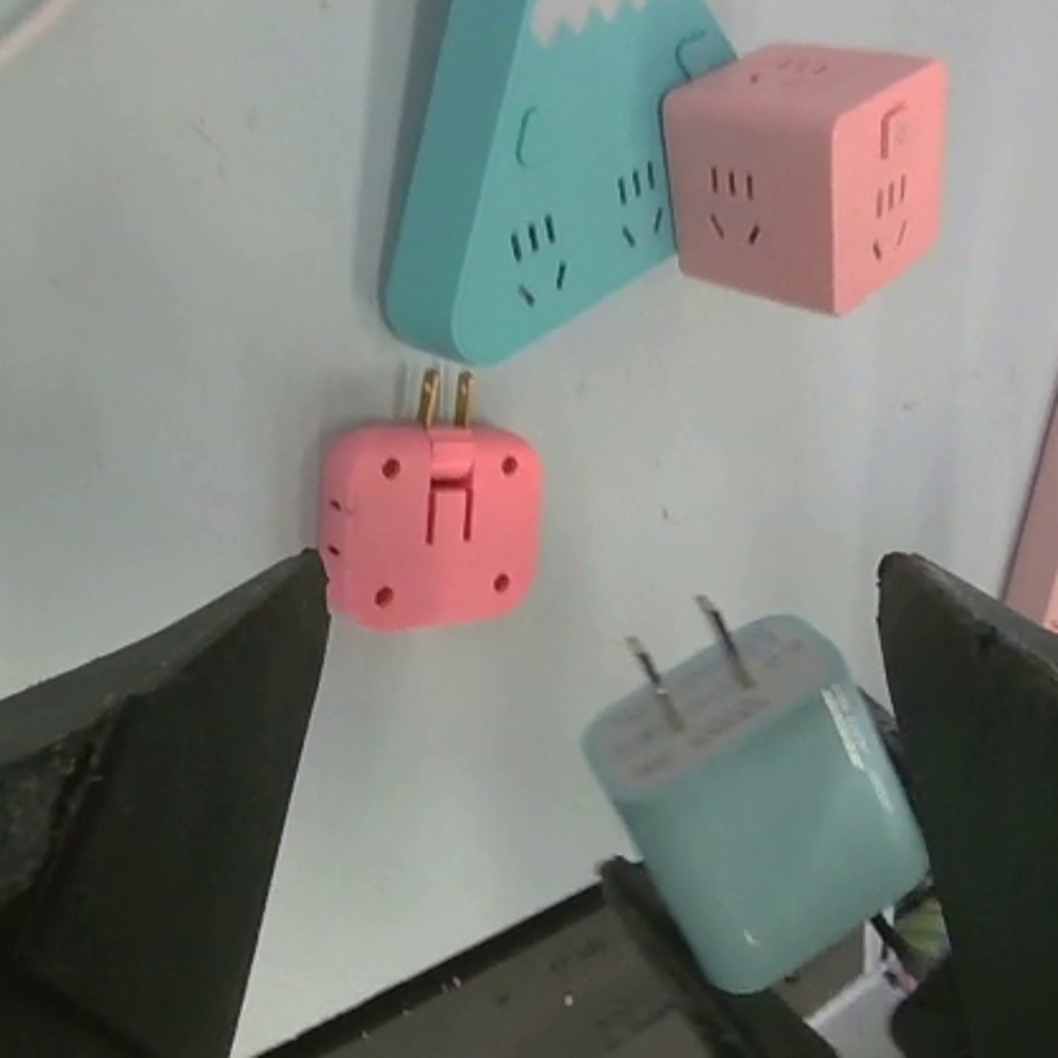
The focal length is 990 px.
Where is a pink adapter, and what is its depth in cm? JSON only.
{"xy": [808, 148], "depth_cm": 25.8}
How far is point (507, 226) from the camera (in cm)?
26.0
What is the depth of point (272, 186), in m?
0.25
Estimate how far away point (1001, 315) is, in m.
0.52
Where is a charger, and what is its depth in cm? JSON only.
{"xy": [745, 773], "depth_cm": 14.8}
